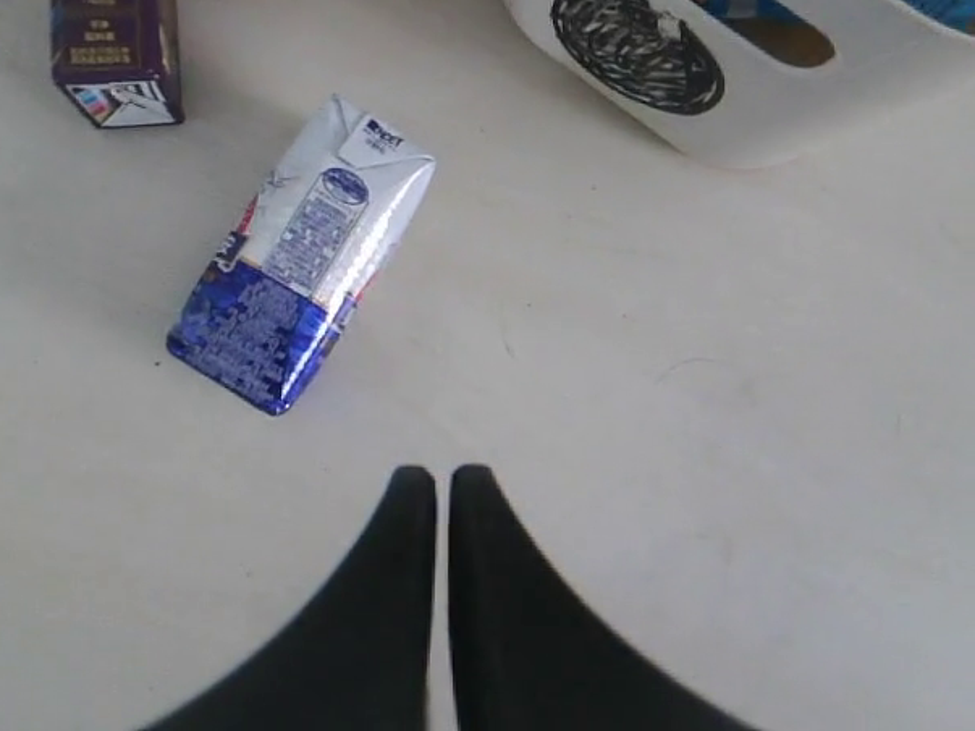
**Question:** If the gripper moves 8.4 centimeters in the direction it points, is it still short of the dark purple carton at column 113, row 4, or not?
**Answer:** yes

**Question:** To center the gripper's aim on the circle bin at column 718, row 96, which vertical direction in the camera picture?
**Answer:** up

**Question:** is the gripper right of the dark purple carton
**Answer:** yes

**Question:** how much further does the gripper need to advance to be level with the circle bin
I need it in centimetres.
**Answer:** 17.9

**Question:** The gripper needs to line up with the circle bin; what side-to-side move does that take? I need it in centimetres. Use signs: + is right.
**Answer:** 9.3

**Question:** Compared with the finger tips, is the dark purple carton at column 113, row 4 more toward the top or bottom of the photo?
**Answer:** top

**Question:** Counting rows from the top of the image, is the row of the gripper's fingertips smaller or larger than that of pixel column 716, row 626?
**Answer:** smaller

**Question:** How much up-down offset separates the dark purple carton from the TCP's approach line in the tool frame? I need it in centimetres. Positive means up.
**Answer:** 7.4

